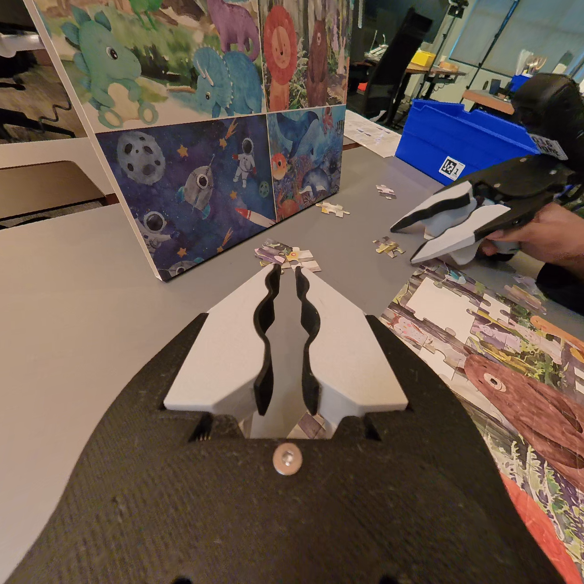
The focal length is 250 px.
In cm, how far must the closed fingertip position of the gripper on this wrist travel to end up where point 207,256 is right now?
12.1

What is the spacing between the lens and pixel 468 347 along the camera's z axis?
23.3cm

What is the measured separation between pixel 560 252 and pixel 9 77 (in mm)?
2244

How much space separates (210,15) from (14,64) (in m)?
2.001

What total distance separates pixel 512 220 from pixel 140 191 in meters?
0.335

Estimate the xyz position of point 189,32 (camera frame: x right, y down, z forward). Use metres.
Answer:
(-0.069, -0.174, 0.164)

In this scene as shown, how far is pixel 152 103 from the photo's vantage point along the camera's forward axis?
16.2cm

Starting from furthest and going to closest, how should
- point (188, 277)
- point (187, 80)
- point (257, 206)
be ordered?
1. point (257, 206)
2. point (188, 277)
3. point (187, 80)

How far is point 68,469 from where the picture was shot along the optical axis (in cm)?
12.8

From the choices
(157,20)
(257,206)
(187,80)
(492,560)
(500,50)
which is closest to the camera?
(492,560)

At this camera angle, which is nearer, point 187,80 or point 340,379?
point 340,379

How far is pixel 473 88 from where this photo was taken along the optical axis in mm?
4886

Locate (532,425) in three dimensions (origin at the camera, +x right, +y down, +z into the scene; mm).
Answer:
(188, 105, 192)

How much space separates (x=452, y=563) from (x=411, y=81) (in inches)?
236.19

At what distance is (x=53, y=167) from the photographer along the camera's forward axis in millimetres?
294

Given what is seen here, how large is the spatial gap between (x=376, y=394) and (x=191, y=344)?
6.0cm

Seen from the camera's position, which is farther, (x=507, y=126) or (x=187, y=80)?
(x=507, y=126)

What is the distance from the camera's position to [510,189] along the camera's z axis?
0.849 ft

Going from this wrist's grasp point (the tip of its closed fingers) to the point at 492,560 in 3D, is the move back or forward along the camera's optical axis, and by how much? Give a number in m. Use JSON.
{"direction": "back", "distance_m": 0.114}

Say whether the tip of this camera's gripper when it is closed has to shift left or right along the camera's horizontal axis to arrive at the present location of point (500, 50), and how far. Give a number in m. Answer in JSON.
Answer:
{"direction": "right", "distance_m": 3.943}

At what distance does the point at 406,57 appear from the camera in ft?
5.885

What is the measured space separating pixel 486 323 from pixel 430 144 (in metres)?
0.415

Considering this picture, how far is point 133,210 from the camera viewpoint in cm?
17.5

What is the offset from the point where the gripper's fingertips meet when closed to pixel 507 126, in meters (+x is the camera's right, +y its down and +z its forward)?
(0.473, -0.349, 0.385)

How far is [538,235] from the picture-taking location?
0.267 meters

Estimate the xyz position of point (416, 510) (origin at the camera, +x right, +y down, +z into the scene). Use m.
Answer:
(0.022, 0.039, 0.043)

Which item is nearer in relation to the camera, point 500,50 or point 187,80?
point 187,80
